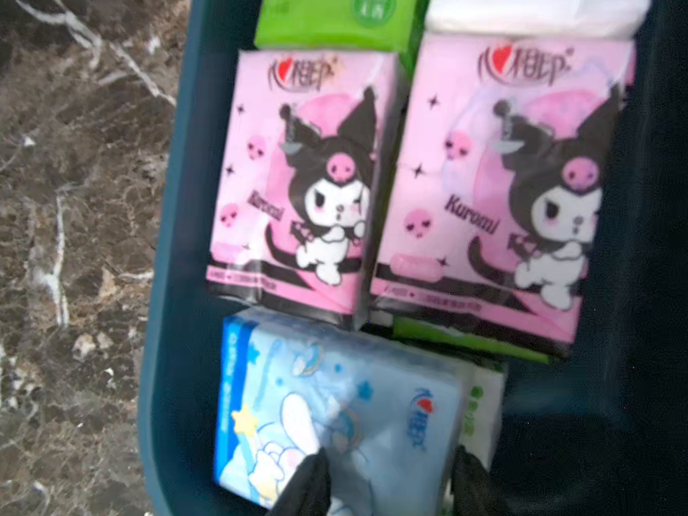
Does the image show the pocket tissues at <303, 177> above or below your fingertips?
Above.
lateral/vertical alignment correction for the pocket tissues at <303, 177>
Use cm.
Left: 2.4 cm; up: 6.6 cm.
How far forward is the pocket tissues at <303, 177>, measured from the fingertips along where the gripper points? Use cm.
Approximately 3.5 cm.
